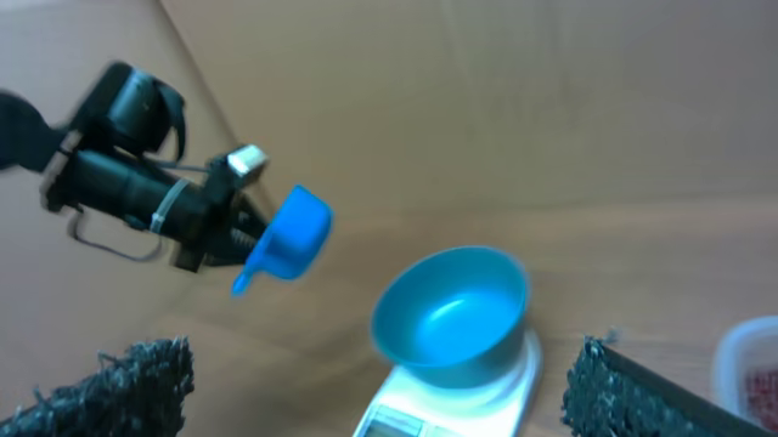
- The gripper must shift which way to line up with the scale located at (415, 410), left or right?
- right
- How far are the tips of the gripper jaws from the small blue plastic scoop (centimetres)?
- 25.7 cm
- How far ahead of your fingertips is the scale, counting only the way the gripper faces (centimetres)?
- 21.4 cm
- Estimate the vertical offset, in the gripper's own frame, from the end-effector axis to the scale. I need it in centimetres.
- 28.0 cm down
